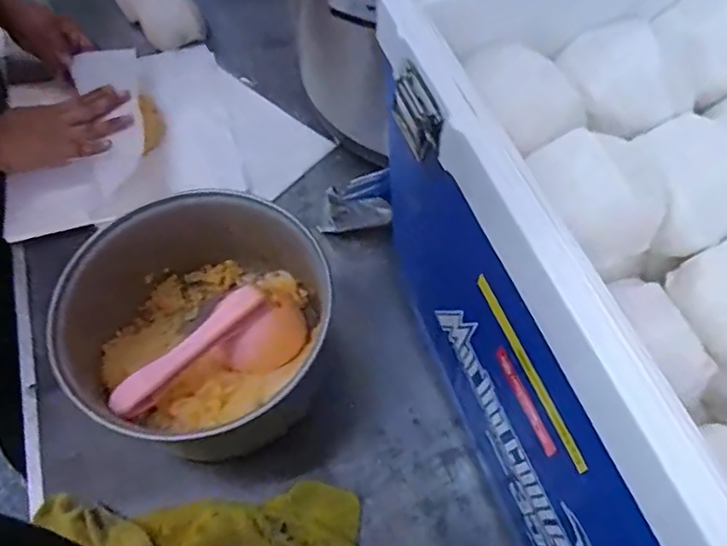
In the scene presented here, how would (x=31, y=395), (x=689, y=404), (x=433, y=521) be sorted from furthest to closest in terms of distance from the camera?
1. (x=31, y=395)
2. (x=433, y=521)
3. (x=689, y=404)

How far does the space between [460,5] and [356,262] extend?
1.119 ft

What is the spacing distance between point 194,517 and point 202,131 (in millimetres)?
491

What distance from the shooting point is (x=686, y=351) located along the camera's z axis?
13.08 inches

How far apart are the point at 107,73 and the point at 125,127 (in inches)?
5.58

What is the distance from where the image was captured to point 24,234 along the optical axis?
2.164ft

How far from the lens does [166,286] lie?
0.639 metres

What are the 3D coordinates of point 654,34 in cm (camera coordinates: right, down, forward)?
(19.5, -16.0, 40.1)

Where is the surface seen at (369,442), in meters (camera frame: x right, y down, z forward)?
(0.005, 0.161, 0.568)

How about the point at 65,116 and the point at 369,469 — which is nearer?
the point at 369,469

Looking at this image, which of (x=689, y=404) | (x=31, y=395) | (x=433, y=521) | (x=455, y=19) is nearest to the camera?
(x=689, y=404)

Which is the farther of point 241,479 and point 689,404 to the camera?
point 241,479

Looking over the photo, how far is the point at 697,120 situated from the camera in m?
0.387

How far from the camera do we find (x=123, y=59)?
78.4 cm

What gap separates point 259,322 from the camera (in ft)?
1.901

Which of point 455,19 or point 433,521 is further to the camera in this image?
point 433,521

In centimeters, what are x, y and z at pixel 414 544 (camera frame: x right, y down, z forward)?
(4.5, 24.1, 52.8)

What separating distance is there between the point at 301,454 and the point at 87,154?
0.418 meters

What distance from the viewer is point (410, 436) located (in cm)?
57.0

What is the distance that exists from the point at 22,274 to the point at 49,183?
0.348 feet

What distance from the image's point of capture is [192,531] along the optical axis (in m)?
0.513

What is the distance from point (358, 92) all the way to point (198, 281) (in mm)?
335

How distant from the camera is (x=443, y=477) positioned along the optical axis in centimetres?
55.2
